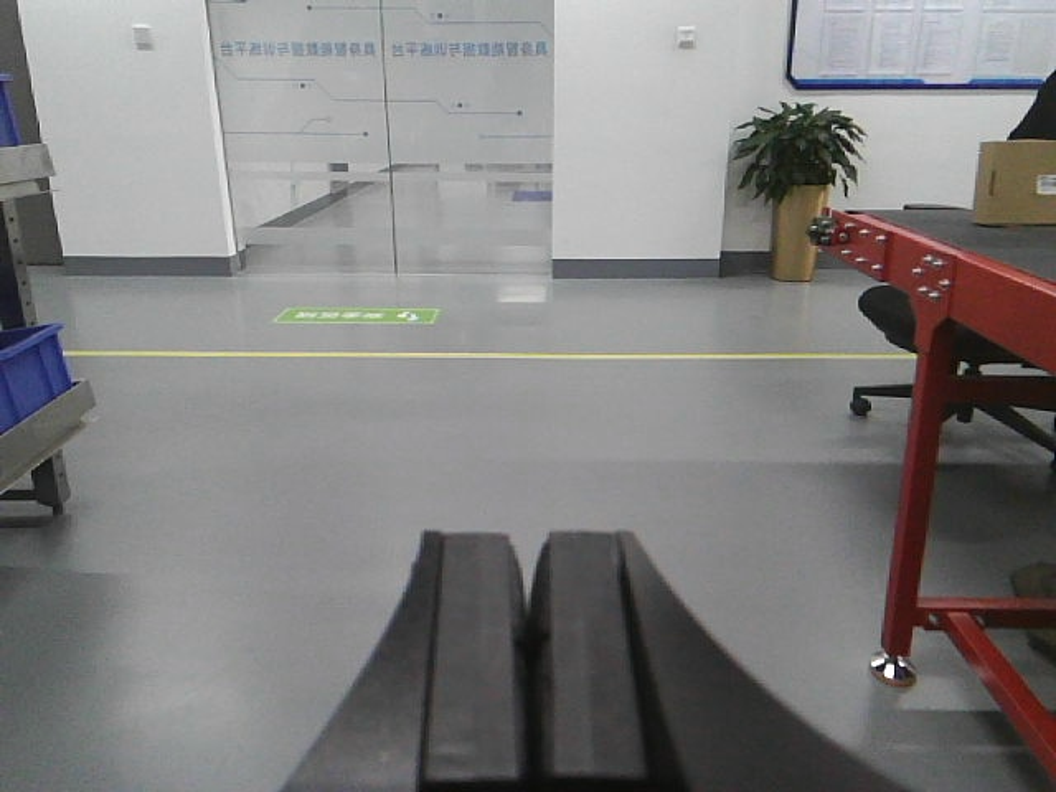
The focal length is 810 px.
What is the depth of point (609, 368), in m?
3.144
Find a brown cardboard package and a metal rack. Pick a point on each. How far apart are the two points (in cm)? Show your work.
Brown cardboard package: pixel (1017, 169), depth ≈ 153.9 cm
Metal rack: pixel (30, 446), depth ≈ 168.0 cm
Offset in the image plane ≈ 200.9 cm
Depth offset = 168.0 - 153.9 = 14.1 cm
Straight-line distance = sqrt(offset in the image plane^2 + depth offset^2) = sqrt(200.9^2 + 14.1^2) = 201.4 cm
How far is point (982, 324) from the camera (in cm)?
120.7
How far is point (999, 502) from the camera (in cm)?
210.4
